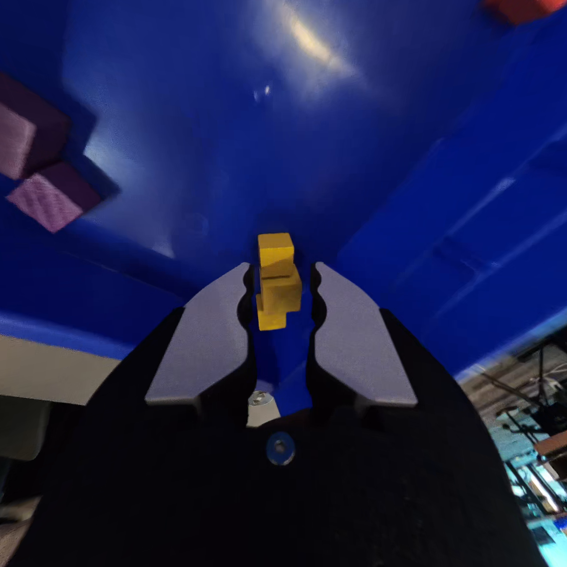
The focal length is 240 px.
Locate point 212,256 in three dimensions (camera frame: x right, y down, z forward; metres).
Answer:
(-0.047, -0.018, 0.158)

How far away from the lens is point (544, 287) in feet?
0.274

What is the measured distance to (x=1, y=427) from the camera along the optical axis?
0.293 metres

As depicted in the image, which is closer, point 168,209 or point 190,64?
point 190,64

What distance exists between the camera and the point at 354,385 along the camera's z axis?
66 millimetres

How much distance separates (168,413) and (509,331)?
0.379 ft

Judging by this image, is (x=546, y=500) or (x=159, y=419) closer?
(x=159, y=419)

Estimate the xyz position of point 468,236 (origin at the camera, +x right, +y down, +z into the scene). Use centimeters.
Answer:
(8.3, -2.1, 10.7)

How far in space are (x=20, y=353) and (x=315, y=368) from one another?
9.43 inches

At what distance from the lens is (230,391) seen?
6.8 centimetres

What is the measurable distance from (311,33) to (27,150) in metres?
0.123

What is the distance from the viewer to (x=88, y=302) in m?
0.130

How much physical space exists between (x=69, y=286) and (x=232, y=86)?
13.2 centimetres

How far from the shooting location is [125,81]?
0.101 m

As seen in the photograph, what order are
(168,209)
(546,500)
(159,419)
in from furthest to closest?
(546,500) > (168,209) > (159,419)

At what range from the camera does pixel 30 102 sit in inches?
3.64

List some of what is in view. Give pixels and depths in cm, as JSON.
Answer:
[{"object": "box", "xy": [245, 122], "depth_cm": 11.6}, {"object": "yellow cubes", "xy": [276, 285], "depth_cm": 14.8}]

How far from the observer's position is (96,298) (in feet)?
0.441
